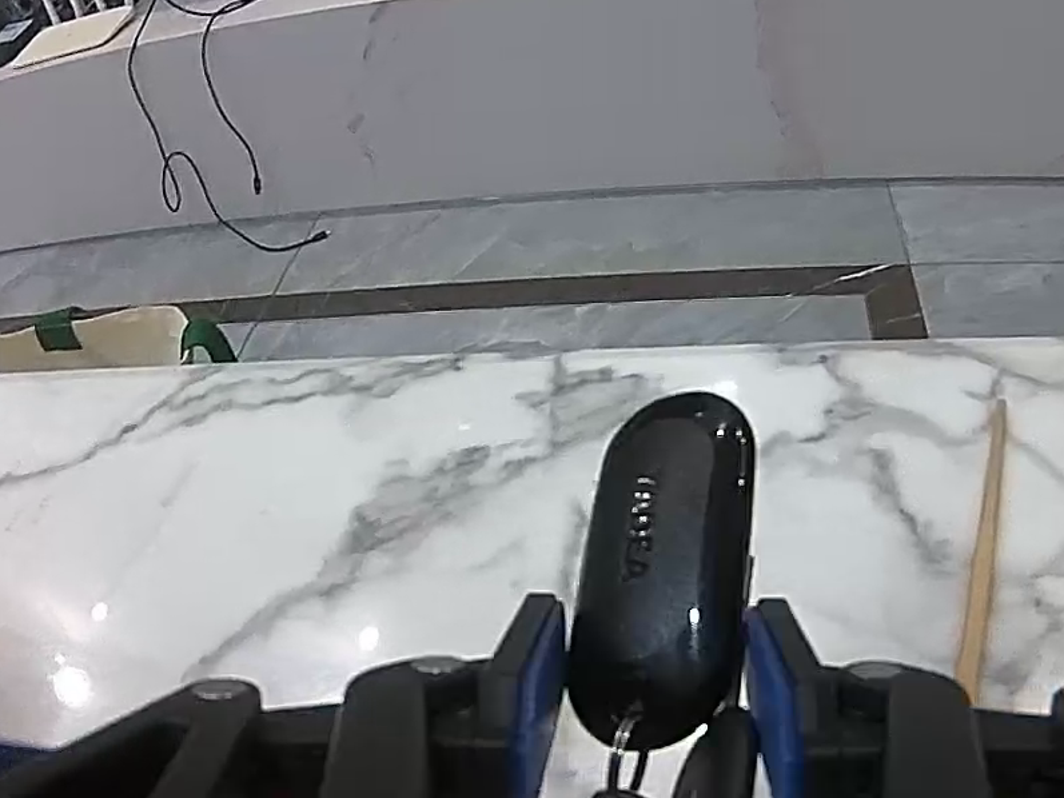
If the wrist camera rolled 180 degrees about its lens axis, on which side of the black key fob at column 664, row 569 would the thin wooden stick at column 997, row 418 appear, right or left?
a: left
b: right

a

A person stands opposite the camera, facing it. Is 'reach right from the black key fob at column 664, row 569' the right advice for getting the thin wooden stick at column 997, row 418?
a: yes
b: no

b

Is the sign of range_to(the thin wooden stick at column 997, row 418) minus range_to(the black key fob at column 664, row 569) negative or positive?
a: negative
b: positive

b

